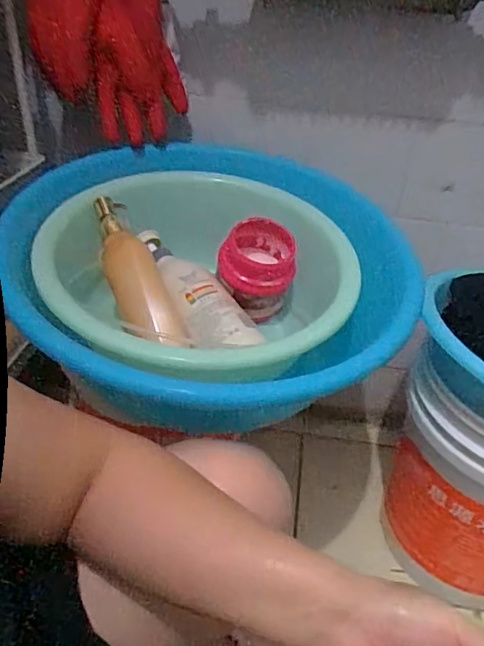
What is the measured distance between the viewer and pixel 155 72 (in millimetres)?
719

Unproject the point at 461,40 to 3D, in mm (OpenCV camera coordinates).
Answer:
(274, -354, 673)

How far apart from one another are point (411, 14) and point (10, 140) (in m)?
0.550

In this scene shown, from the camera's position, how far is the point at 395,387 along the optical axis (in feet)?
3.218

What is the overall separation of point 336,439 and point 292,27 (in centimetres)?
73.0

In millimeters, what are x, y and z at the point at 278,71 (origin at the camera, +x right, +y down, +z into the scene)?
(55, -377, 808)

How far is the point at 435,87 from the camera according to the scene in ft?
2.413

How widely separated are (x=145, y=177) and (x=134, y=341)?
312mm

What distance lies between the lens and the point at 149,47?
687 millimetres

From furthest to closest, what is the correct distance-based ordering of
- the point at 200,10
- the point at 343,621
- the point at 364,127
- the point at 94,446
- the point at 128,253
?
the point at 364,127 → the point at 200,10 → the point at 128,253 → the point at 94,446 → the point at 343,621

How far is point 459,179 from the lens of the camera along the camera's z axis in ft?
2.763

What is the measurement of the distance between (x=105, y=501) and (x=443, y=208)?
733 millimetres

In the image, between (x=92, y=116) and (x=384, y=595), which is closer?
(x=384, y=595)

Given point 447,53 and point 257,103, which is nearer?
point 447,53

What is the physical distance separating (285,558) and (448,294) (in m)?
0.520

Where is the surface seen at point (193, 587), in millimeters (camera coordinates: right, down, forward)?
(-31, 171, 346)

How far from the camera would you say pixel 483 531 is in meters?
0.701

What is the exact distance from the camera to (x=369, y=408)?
1043mm

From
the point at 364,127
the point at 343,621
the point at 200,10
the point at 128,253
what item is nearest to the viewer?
the point at 343,621

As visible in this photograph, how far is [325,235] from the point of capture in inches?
25.70

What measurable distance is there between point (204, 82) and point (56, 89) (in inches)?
9.63

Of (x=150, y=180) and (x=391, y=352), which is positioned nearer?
(x=391, y=352)

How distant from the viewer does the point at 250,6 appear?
69.2 centimetres
